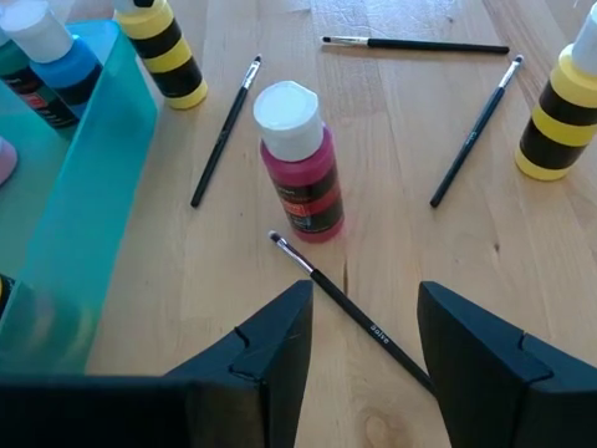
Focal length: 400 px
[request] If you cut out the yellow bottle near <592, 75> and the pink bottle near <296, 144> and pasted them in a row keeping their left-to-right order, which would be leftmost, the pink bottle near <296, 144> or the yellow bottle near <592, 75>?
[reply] The pink bottle
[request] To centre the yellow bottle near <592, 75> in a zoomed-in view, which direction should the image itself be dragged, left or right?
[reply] Left
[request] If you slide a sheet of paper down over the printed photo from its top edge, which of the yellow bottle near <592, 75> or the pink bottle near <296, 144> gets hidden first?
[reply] The yellow bottle
